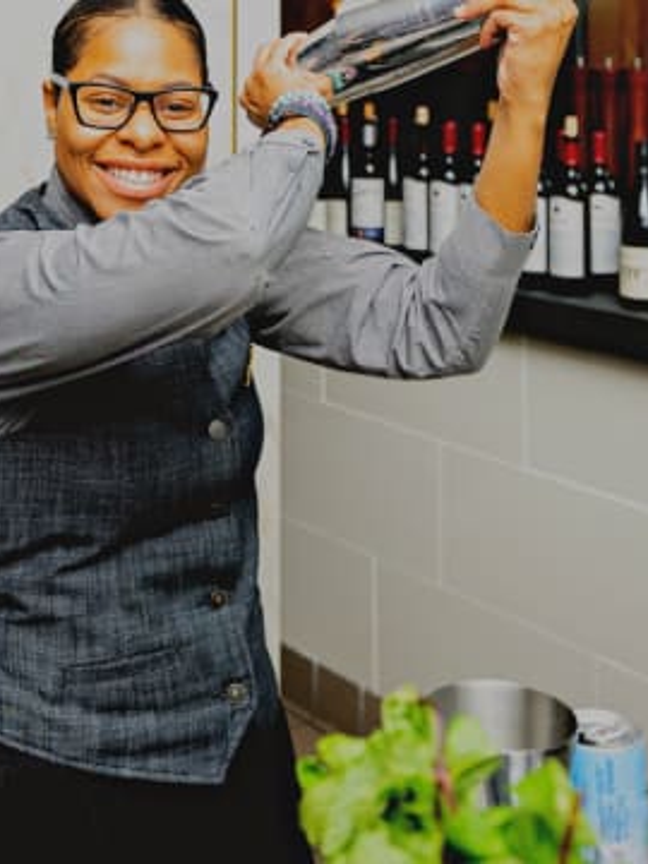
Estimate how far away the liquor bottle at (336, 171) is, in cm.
342.6
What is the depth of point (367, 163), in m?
3.254
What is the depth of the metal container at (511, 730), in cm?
100.1
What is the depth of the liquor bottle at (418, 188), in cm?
311.3
